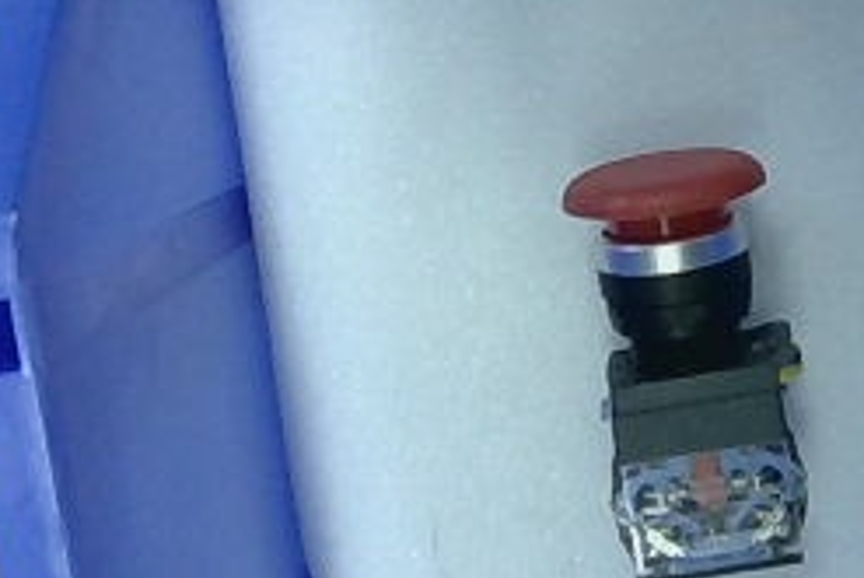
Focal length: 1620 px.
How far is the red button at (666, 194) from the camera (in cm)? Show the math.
True size ~ 3.4 cm
Edge pixels: (564, 194), (746, 194)
Size in pixels = 746 - 564 = 182 px
Distance from the camera = focal length * true size / size in pixels = 1620 * 3.4 / 182 = 30.3 cm
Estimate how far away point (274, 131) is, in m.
0.324
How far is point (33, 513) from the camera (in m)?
0.227
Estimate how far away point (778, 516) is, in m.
0.306
